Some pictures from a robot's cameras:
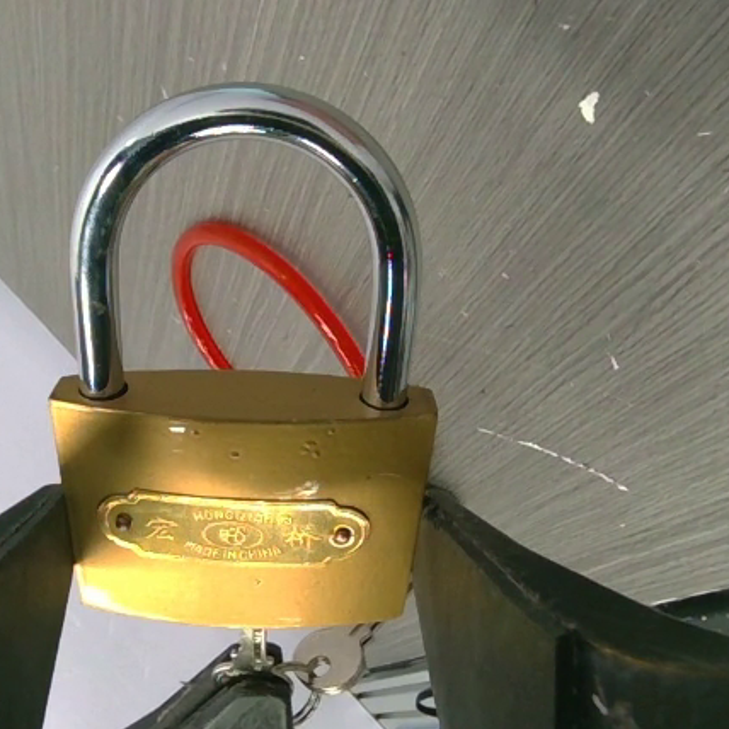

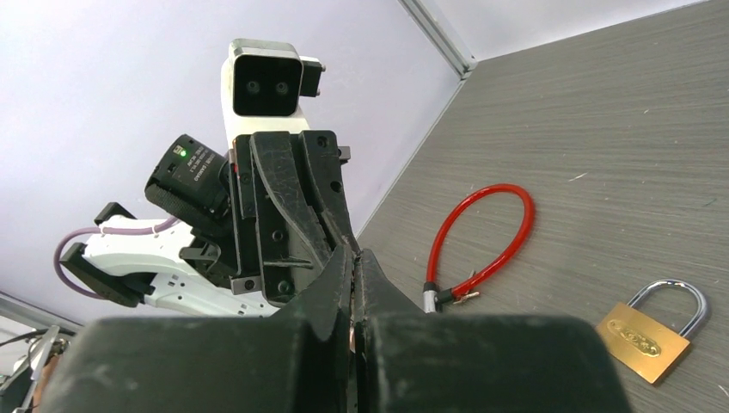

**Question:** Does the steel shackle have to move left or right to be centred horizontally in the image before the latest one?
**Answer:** right

